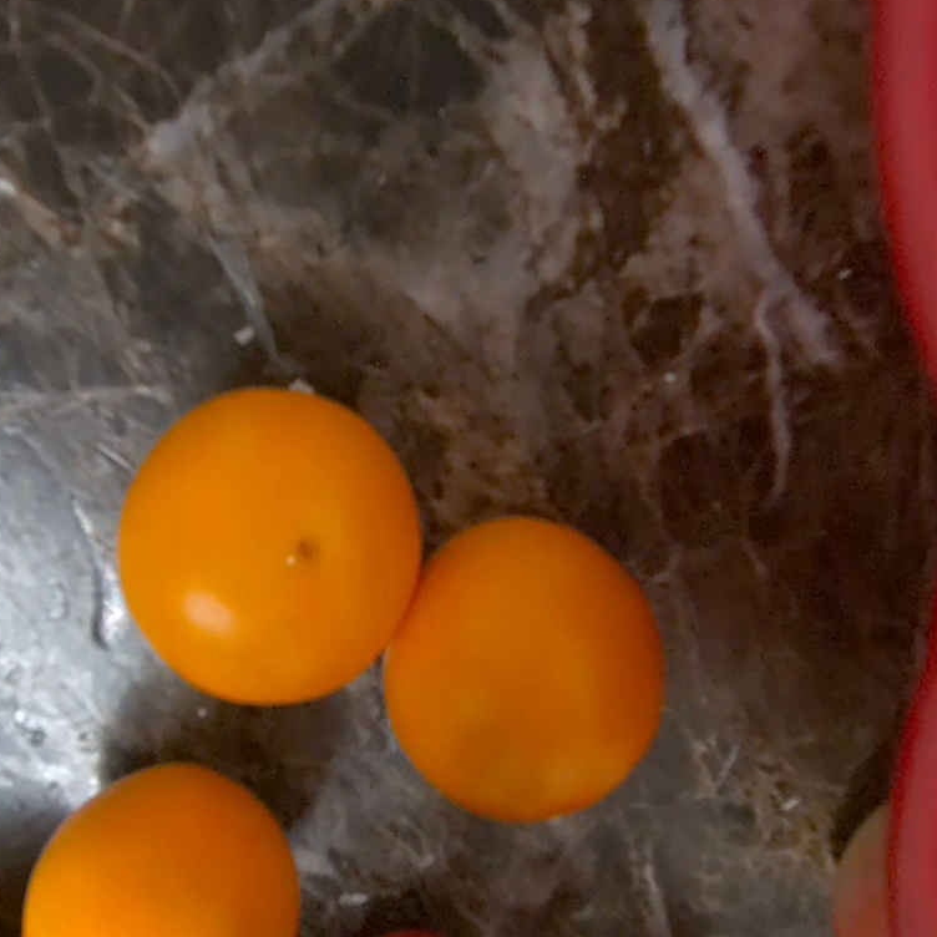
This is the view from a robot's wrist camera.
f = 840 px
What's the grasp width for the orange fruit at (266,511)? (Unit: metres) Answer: ~0.030 m
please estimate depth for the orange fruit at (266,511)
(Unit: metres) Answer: ~0.081 m
